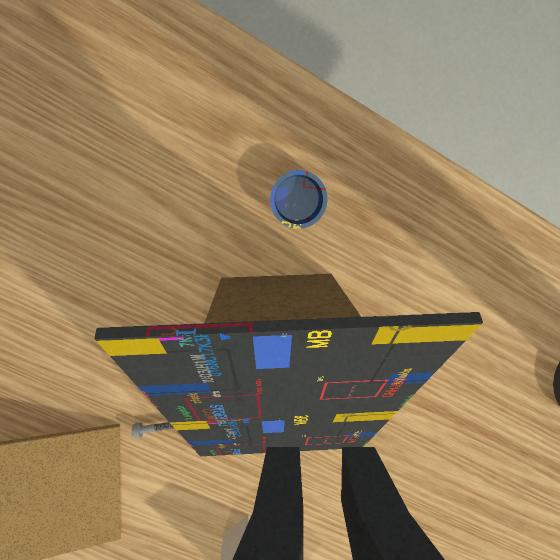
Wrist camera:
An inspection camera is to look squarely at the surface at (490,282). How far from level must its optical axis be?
around 90°
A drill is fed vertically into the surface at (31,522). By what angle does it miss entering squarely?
around 21°
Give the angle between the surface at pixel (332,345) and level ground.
around 43°
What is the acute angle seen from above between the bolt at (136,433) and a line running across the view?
around 8°
